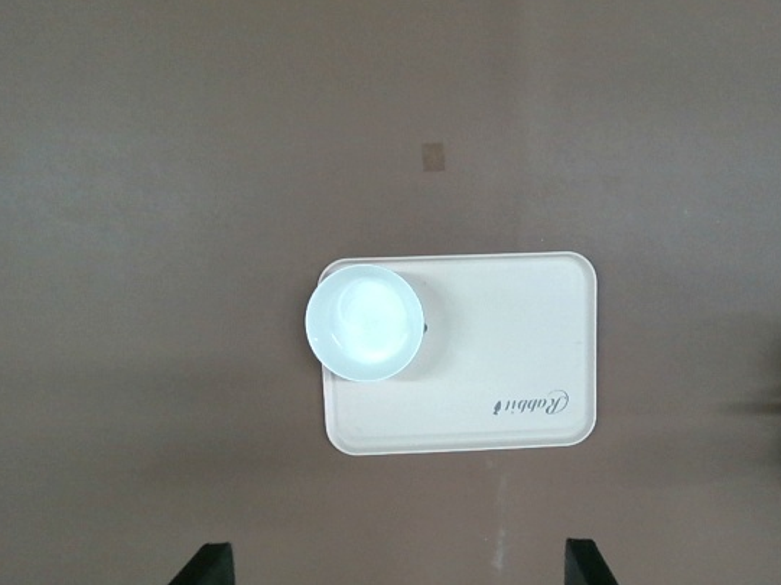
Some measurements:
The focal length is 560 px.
Input: Give the pixel coordinates of the bowl.
Output: (361, 324)
Input: Find the tray. Give the pixel, then the depth in mm.
Output: (518, 350), 630 millimeters
